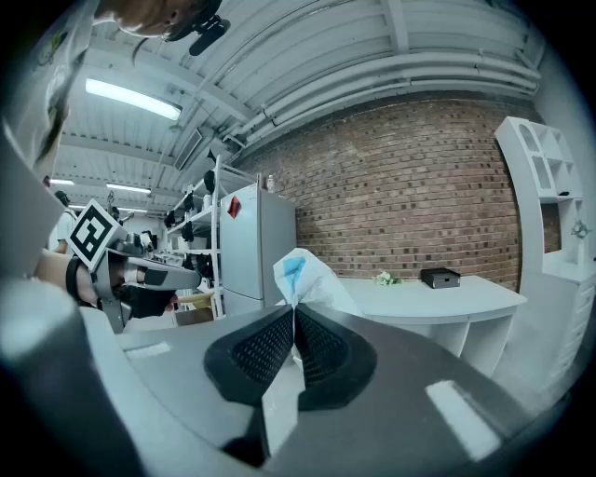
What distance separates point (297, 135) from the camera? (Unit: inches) 60.2 inches.
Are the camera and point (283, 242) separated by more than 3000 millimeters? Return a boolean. False
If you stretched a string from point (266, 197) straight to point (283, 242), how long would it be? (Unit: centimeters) 41.0 centimeters.
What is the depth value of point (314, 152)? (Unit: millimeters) 1410 millimeters.
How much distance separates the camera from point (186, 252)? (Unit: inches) 62.6 inches.
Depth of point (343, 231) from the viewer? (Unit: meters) 1.249 meters.
